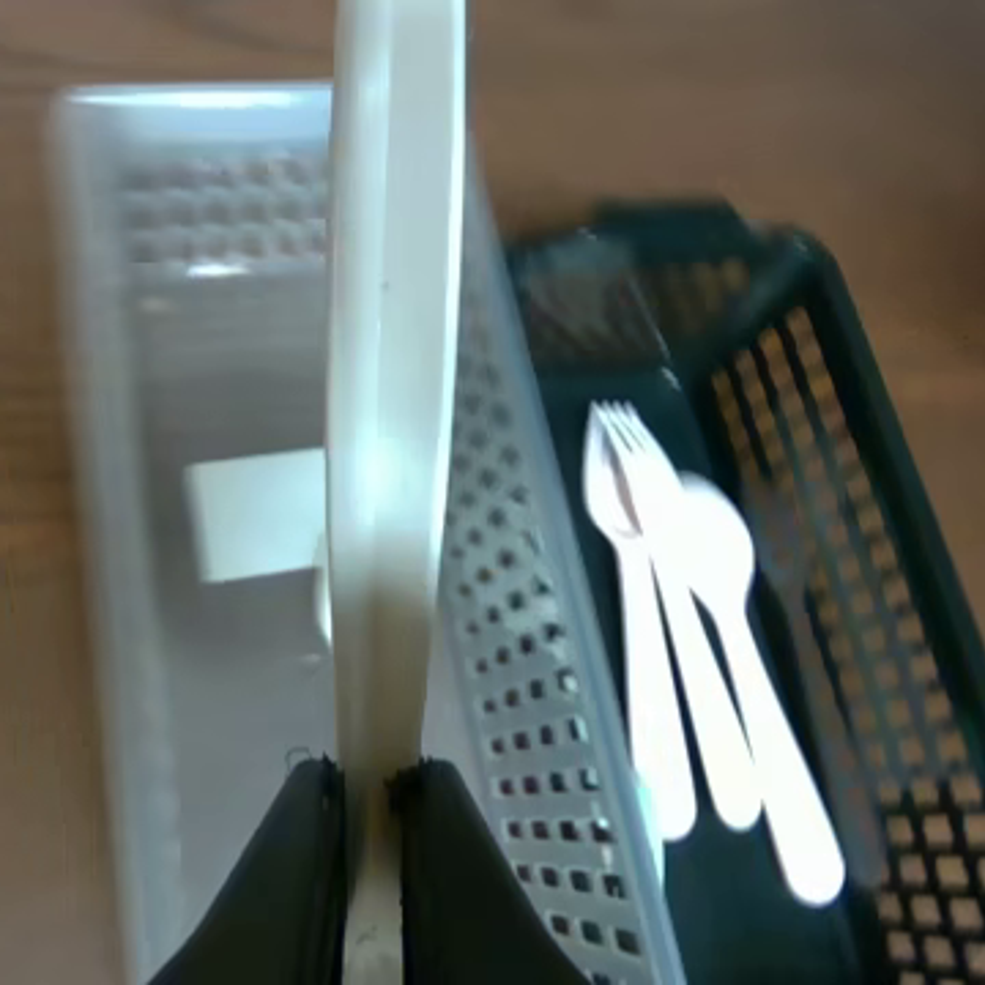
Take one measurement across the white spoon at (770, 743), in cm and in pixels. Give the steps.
Real size ~ 15.9 cm
Opposite edges: (694, 477), (816, 903)
Size in pixels = sqrt((816 - 694)**2 + (903 - 477)**2) = 443 px
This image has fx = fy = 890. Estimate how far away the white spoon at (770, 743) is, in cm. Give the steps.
Distance = focal length * real size / size in pixels = 890 * 15.9 / 443 = 31.9 cm
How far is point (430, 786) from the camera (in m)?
0.083
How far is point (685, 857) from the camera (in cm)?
31.3
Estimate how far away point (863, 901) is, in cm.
31.1
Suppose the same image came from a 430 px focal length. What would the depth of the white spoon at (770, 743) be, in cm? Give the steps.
Distance = focal length * real size / size in pixels = 430 * 15.9 / 443 = 15.4 cm
